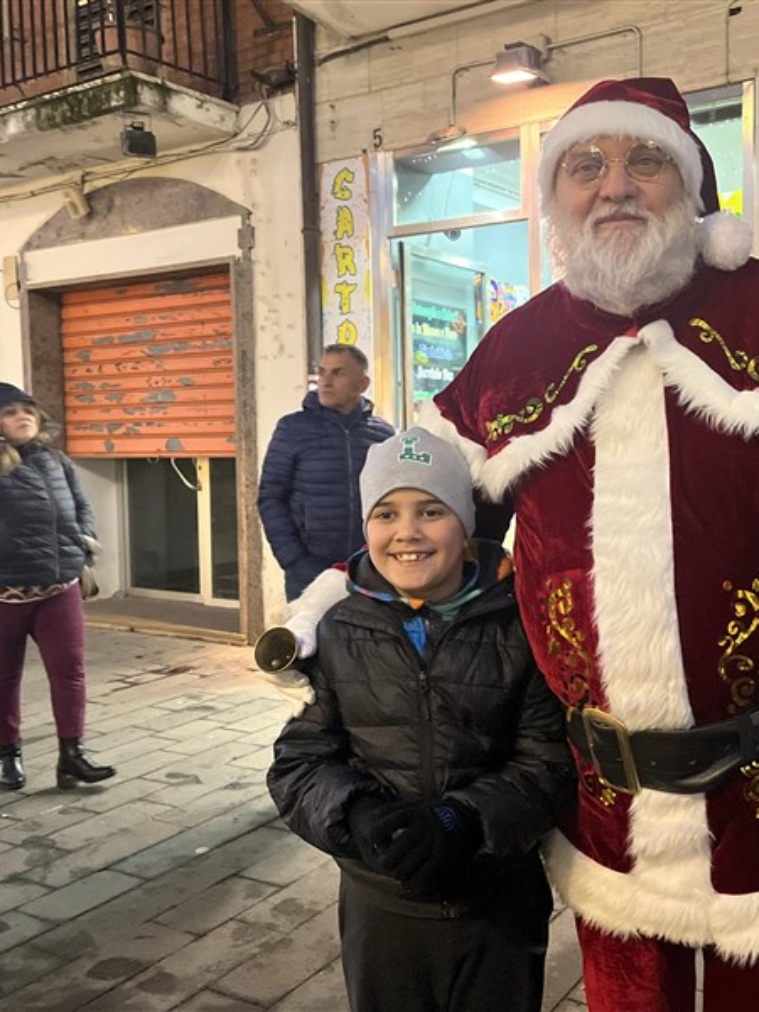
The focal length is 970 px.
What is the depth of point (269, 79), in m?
7.328
